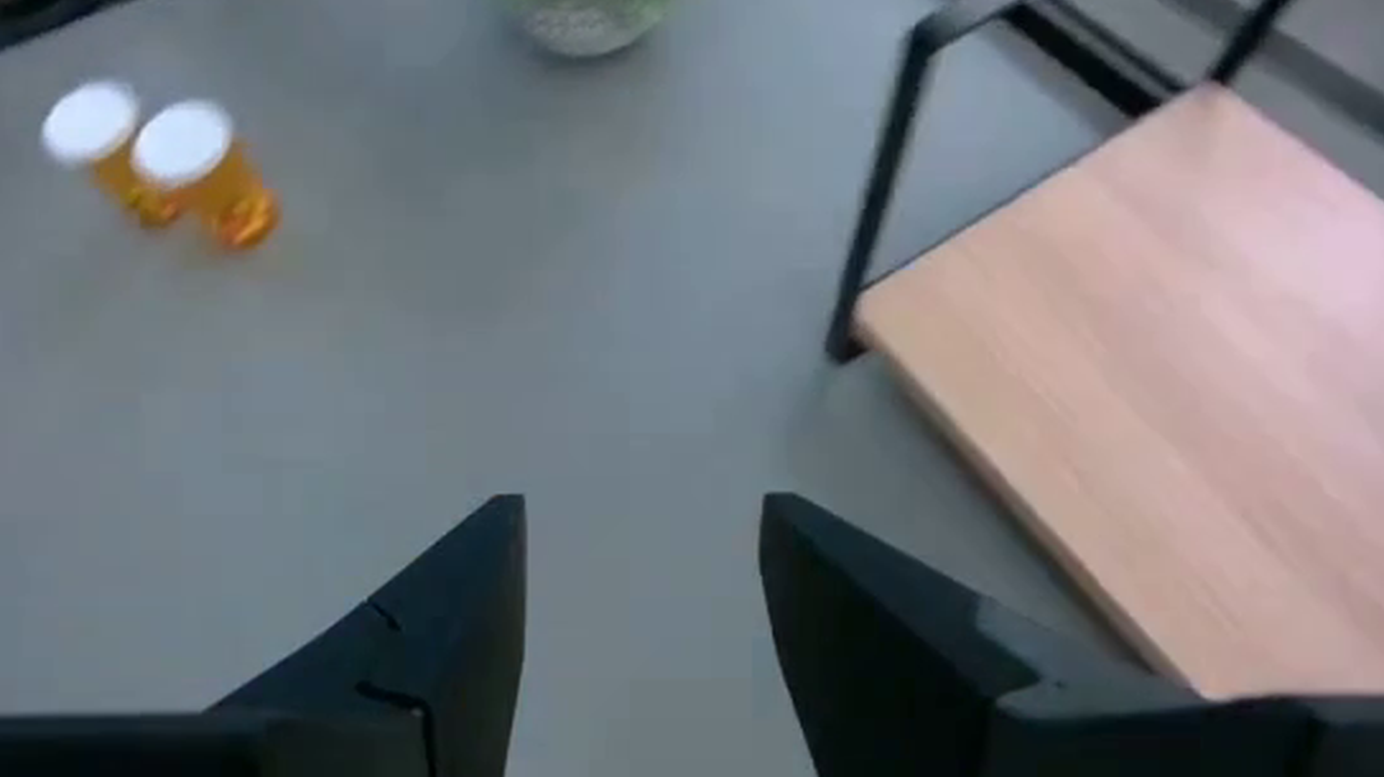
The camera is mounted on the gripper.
the white cap @ (184,138) grip opening:
4.8 cm
distance from camera to the white cap @ (184,138):
39.8 cm
